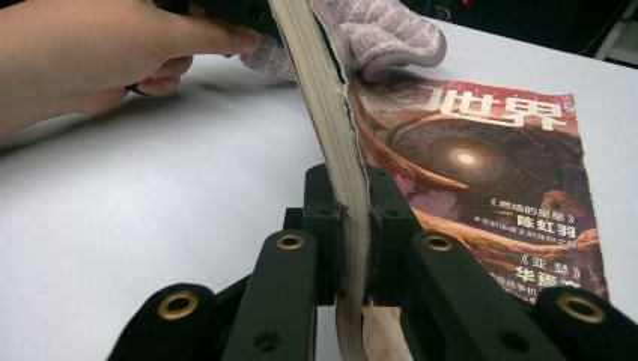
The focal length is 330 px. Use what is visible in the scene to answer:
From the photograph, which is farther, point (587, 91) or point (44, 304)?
point (587, 91)

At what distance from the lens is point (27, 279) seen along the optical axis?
0.149 meters

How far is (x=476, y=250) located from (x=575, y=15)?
1562mm

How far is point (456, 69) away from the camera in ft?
1.038

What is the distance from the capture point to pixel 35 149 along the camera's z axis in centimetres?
21.8

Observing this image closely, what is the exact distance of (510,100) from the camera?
0.271 metres

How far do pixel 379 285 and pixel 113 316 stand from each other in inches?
4.75

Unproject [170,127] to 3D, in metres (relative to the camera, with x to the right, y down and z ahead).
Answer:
(-0.108, -0.039, 0.239)

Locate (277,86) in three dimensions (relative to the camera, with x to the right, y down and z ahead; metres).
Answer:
(-0.036, -0.082, 0.287)

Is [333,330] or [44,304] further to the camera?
[44,304]

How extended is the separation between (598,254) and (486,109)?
0.441ft

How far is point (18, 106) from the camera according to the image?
187 mm

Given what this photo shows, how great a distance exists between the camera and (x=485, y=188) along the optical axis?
0.192 meters

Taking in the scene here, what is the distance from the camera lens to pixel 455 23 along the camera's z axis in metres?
1.685

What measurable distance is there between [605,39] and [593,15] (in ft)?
0.397

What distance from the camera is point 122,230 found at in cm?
17.0

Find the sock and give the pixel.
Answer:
(382, 29)

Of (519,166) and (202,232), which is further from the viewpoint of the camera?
(519,166)
